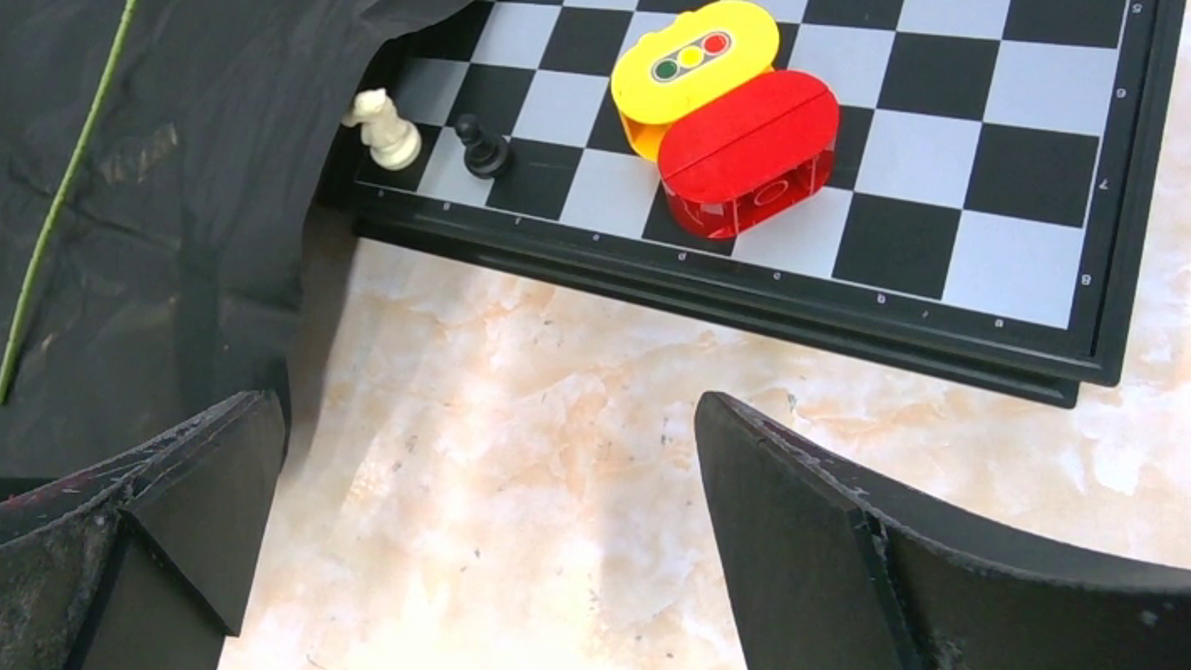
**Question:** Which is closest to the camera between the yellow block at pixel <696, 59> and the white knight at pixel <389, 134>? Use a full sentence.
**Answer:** Of the yellow block at pixel <696, 59> and the white knight at pixel <389, 134>, the shallower in depth is the yellow block.

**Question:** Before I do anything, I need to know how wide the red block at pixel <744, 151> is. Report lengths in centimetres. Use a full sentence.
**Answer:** The true width of the red block at pixel <744, 151> is 6.4cm.

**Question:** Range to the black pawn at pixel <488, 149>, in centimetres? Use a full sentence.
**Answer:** Along the camera's viewing axis, the black pawn at pixel <488, 149> is 31.4cm out.

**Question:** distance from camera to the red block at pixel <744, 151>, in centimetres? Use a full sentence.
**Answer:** Along the camera's viewing axis, the red block at pixel <744, 151> is 25.2cm out.

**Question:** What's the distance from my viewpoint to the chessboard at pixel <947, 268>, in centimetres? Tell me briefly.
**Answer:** The chessboard at pixel <947, 268> is at a depth of 24.8cm.

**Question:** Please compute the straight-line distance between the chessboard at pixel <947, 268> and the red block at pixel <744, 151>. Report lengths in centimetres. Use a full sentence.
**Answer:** The chessboard at pixel <947, 268> and the red block at pixel <744, 151> are 8.0cm apart.

